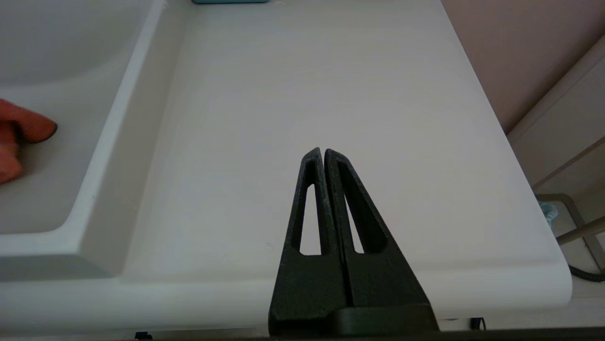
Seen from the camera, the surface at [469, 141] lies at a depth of 325mm.
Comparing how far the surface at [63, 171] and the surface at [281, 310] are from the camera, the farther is the surface at [63, 171].
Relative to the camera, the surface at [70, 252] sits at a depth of 212mm.
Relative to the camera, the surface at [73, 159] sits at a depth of 363mm.
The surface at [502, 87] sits 709mm from the camera.
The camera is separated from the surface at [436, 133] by 330mm.
